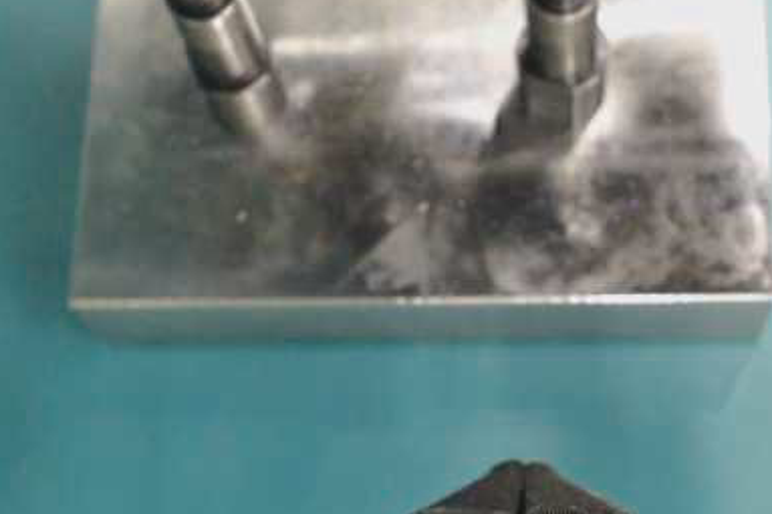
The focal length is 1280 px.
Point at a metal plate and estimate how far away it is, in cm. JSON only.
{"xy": [406, 216], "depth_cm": 27.7}
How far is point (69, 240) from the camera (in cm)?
30.0
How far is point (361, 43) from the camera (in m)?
0.289
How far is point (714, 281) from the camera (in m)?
0.271
